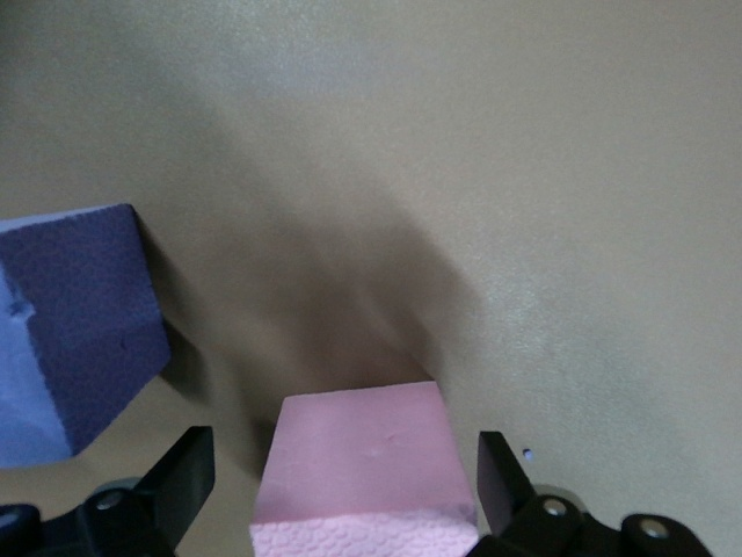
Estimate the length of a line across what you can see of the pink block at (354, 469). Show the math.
True span ≈ 5.7 cm
Edges: (266, 469), (462, 469)
Apparent span = 462 − 266 = 196 px
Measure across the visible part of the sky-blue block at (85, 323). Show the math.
True span ≈ 6.6 cm
Edges: (85, 209), (85, 447)
Apparent span = 447 − 209 = 238 px
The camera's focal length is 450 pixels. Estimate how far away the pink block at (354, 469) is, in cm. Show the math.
Distance from the camera = focal length × true span / apparent span = 450 × 5.7 / 196 = 13.1 cm
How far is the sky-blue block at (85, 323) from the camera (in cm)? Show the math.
Distance from the camera = focal length × true span / apparent span = 450 × 6.6 / 238 = 12.5 cm
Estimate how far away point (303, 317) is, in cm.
16.5
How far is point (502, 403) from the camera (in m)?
0.177
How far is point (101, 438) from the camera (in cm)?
17.9
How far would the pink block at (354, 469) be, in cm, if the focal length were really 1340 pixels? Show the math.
Distance from the camera = focal length × true span / apparent span = 1340 × 5.7 / 196 = 39.0 cm
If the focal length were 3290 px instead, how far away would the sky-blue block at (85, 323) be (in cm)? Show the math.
Distance from the camera = focal length × true span / apparent span = 3290 × 6.6 / 238 = 91.2 cm
